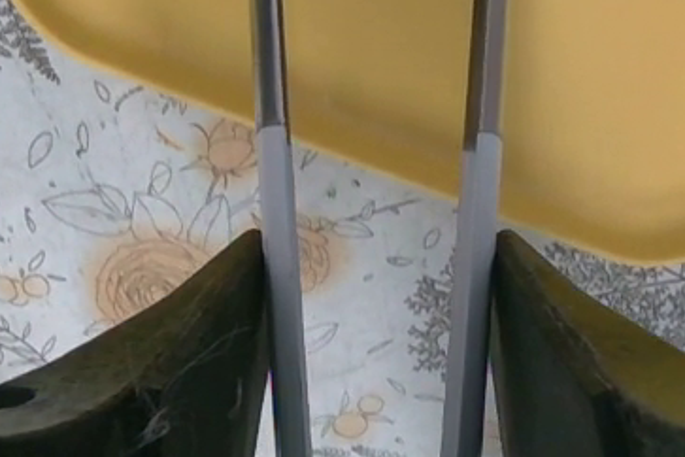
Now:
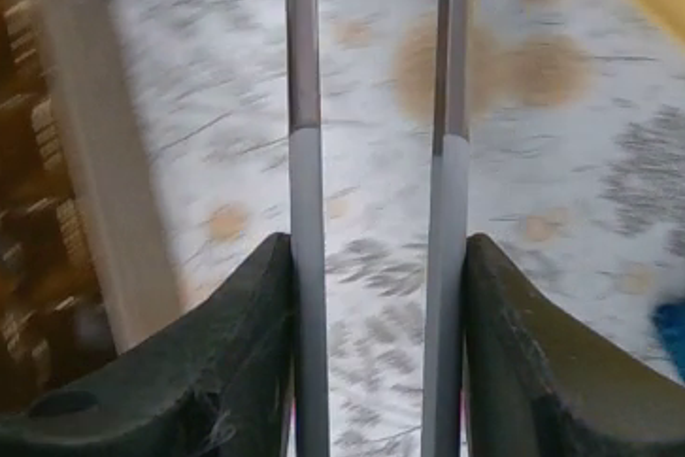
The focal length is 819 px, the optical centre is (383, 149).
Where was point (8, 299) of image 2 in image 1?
out of view
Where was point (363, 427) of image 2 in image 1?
out of view
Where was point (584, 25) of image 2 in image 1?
[313, 187]
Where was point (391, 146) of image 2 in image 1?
hidden
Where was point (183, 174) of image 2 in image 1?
out of view
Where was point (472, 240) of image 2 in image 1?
on the gripper
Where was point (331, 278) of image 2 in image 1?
out of view
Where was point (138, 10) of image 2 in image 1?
out of view
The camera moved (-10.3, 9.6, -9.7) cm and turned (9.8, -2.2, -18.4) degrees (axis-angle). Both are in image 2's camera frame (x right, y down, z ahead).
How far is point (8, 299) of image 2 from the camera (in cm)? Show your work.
Same point in image 1: out of view, so can't triangulate
Depth ≈ 34.6 cm
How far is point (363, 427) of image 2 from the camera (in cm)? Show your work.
Same point in image 1: out of view, so can't triangulate
Depth ≈ 38.1 cm
